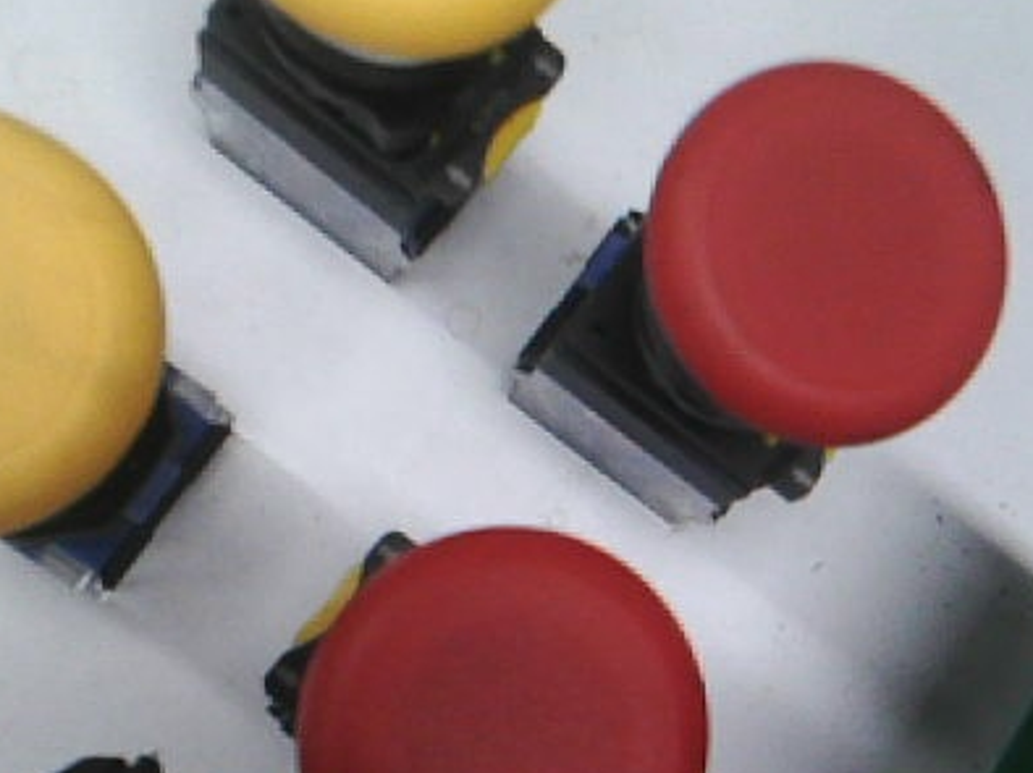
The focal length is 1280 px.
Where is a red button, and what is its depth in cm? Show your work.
Location: (504, 693)
Endpoints: (297, 738), (706, 738)
Apparent span = 706 - 297 = 409 px
Physical span ≈ 3.8 cm
Distance = focal length · physical span / apparent span = 1280 · 3.8 / 409 = 11.9 cm
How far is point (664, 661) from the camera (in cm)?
12.1
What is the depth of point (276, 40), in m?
0.145
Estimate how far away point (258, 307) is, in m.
0.189
